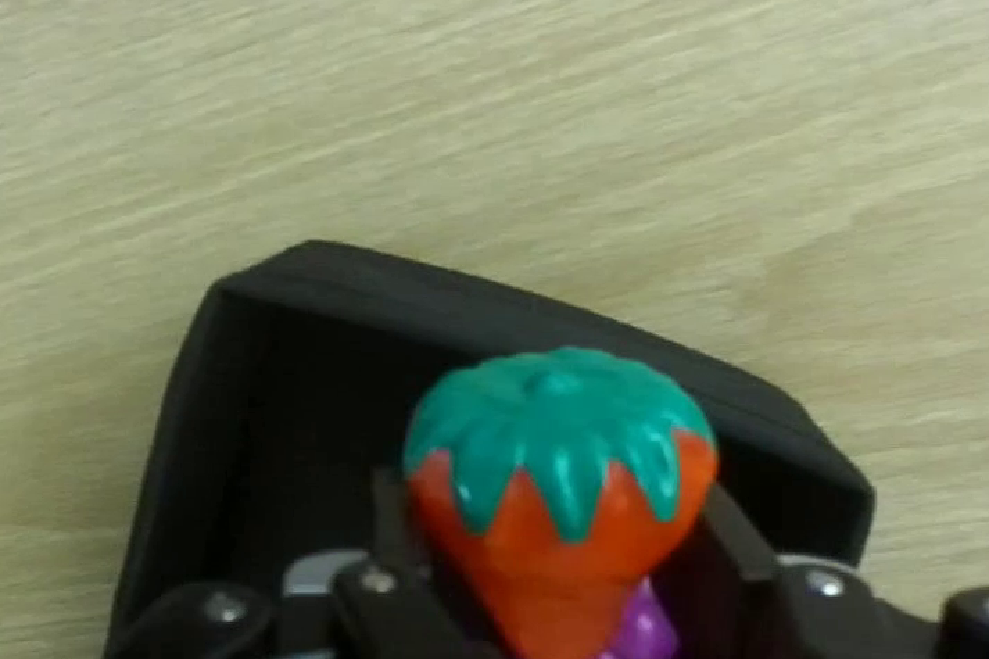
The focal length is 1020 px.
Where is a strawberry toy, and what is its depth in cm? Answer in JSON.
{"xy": [562, 462], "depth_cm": 13.8}
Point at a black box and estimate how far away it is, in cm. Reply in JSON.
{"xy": [362, 271], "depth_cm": 22.9}
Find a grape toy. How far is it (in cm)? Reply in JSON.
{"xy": [630, 637], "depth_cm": 15.8}
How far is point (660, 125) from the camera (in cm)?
23.9
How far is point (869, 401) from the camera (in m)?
0.25
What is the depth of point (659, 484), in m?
0.14
